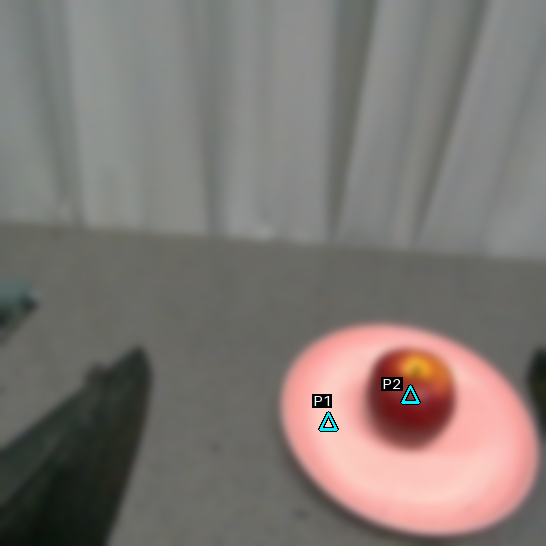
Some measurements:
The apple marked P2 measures 74 mm across.
